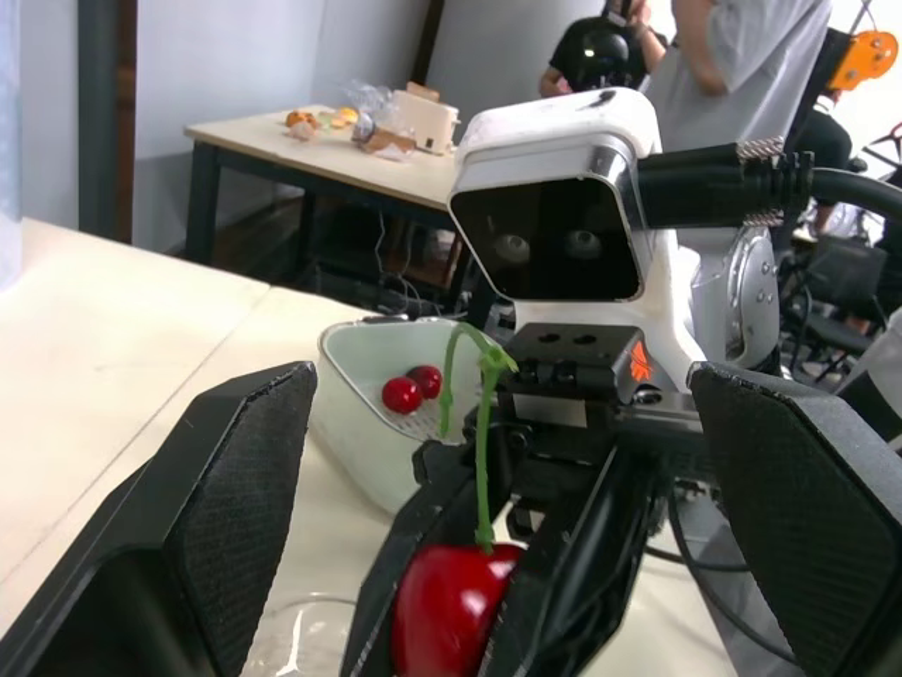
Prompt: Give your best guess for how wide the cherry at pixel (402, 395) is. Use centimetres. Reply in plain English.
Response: To grasp the cherry at pixel (402, 395), the gripper must open about 3.0 centimetres.

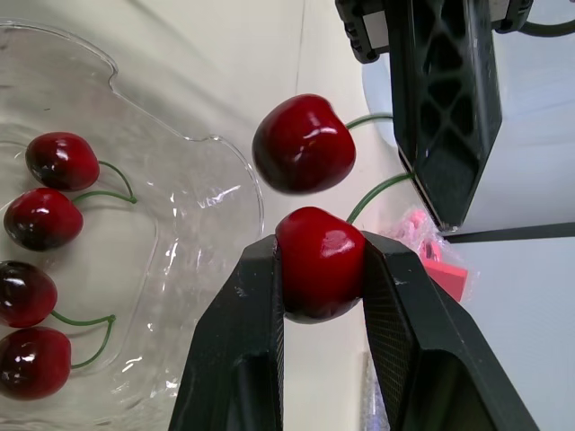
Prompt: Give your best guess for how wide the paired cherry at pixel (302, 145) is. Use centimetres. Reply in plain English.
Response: To grasp the paired cherry at pixel (302, 145), the gripper must open about 2.9 centimetres.

